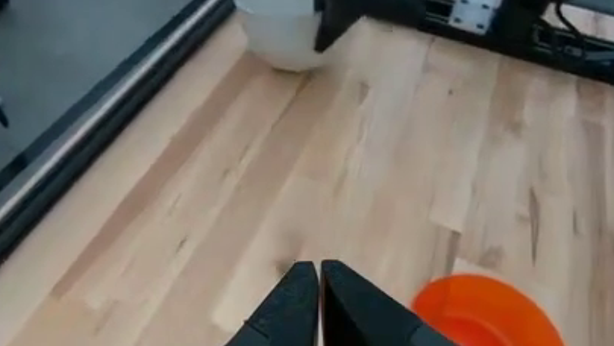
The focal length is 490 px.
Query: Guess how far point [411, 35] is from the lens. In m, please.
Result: roughly 0.692 meters
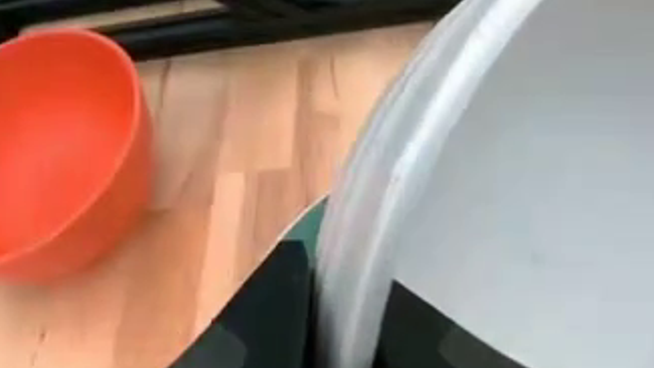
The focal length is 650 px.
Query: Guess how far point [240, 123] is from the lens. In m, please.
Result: roughly 0.384 meters
